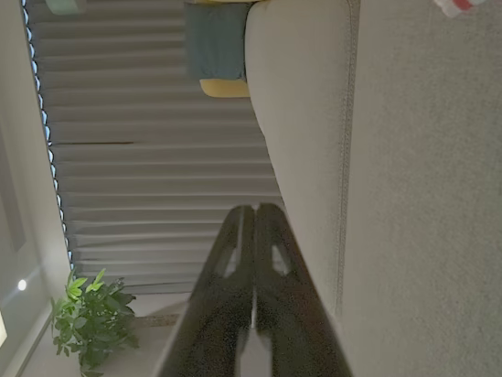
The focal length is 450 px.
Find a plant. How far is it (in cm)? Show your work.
Pixel: (93, 312)
Edge pixels: (57, 348), (125, 292)
Span in pixels = √((125 − 57)² + (348 − 292)²) = 88 px
Physical span ≈ 67.7 cm
Depth = focal length × physical span / span in pixels = 450 × 67.7 / 88 = 346.2 cm
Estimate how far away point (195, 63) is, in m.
2.880
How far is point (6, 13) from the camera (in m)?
3.542
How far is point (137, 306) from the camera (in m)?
4.206
